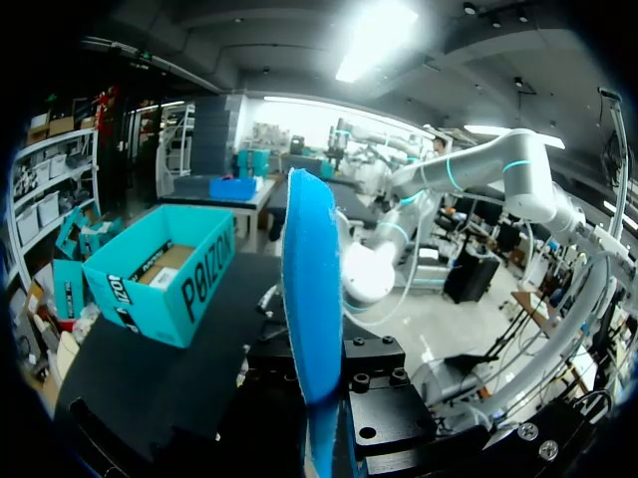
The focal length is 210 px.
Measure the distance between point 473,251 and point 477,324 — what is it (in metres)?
0.753

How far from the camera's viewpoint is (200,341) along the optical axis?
13.94 inches

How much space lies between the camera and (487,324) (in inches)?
63.95

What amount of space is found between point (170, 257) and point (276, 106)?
479.6 cm

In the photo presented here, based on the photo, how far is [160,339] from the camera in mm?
299

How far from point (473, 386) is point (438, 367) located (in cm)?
28.5

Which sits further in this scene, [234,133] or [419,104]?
[419,104]

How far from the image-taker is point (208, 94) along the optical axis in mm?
3420

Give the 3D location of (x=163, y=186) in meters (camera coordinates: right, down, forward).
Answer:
(-3.359, -1.216, 3.319)

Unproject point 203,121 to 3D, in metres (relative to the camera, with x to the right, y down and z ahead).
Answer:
(-1.015, -1.030, 1.324)

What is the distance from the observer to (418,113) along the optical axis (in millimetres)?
4118

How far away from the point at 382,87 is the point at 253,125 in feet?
9.691

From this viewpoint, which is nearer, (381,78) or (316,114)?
(381,78)

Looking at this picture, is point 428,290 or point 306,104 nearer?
point 428,290

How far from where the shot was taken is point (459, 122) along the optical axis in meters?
3.752

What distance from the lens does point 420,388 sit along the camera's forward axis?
2.579 feet

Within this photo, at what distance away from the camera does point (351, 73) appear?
7.648ft
